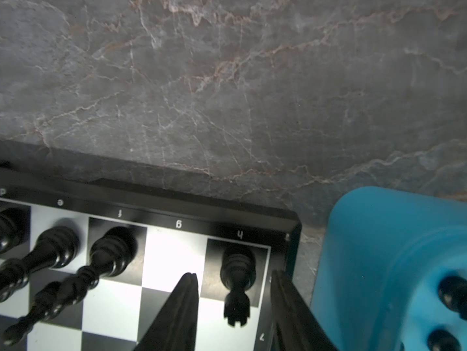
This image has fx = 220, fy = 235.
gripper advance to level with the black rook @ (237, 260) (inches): 0.5
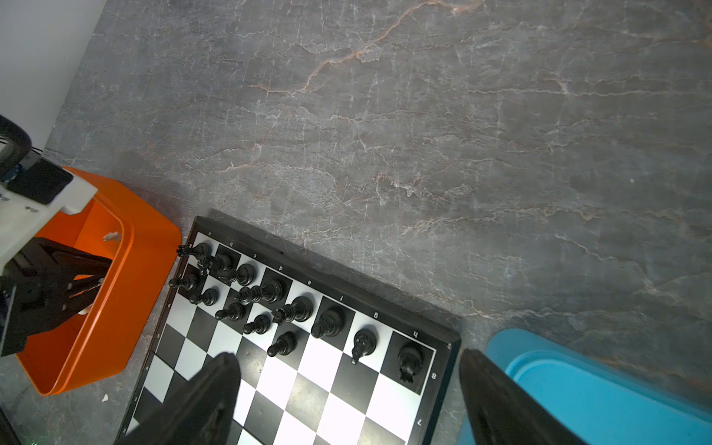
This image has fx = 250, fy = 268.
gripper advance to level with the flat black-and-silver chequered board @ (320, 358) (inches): 2.9
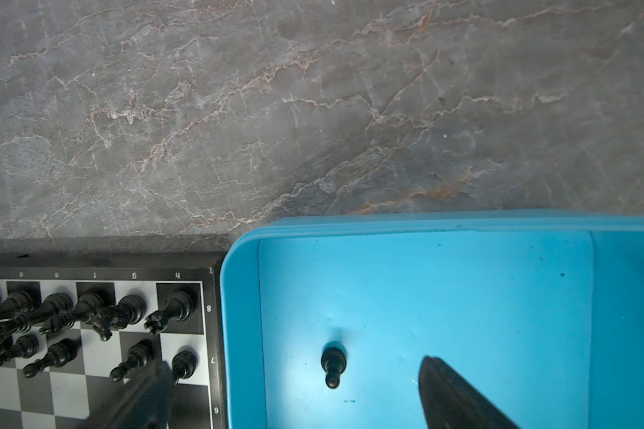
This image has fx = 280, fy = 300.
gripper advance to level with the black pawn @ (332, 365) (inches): 1.8
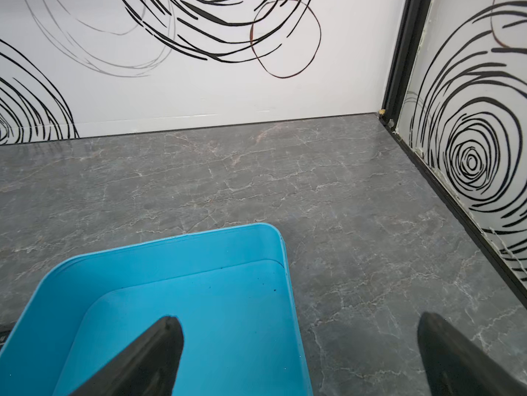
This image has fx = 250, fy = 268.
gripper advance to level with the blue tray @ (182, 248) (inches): 4.3
